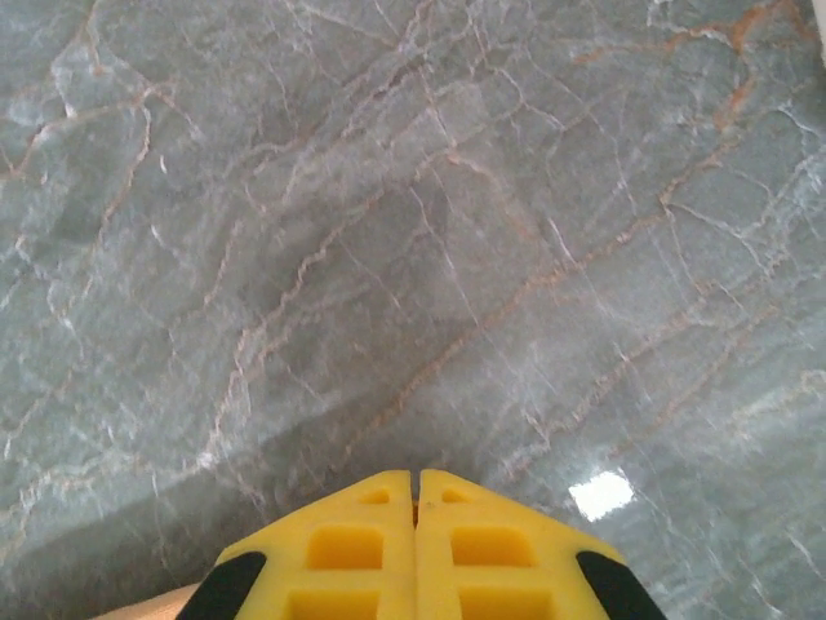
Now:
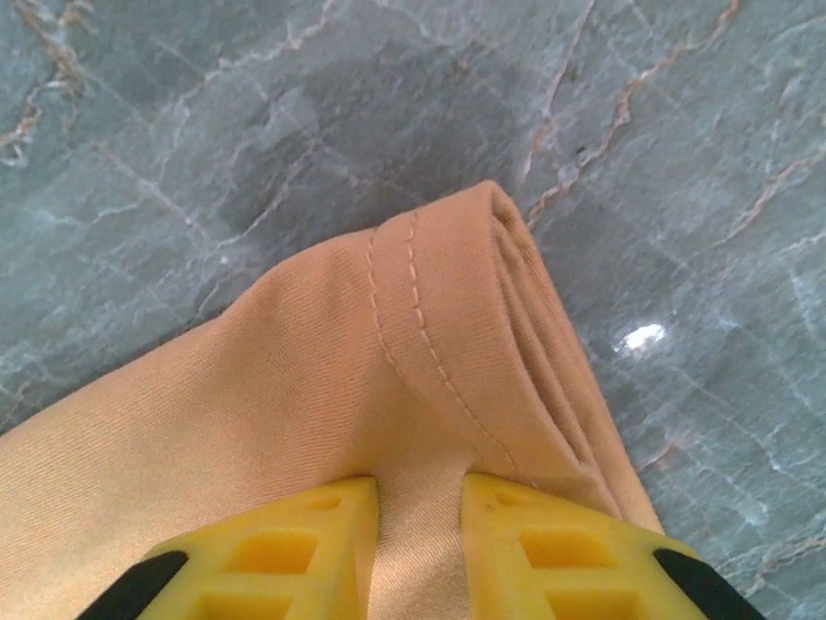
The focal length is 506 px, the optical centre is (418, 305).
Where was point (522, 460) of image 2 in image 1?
out of view
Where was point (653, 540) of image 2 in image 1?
on the gripper
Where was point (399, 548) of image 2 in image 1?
out of view
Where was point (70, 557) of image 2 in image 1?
out of view
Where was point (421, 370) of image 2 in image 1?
out of view
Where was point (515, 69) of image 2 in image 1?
out of view
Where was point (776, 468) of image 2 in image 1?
out of view
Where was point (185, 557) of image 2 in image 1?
on the gripper
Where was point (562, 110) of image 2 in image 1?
out of view
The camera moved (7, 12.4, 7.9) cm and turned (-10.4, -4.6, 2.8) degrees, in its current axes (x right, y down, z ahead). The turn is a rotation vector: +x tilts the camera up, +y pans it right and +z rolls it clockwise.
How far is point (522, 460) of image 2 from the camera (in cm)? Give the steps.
In image 1: out of view, so can't triangulate
Depth ≈ 8.1 cm
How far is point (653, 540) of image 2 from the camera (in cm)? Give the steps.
In image 1: it moves with the camera, so can't triangulate
Depth ≈ 6.6 cm
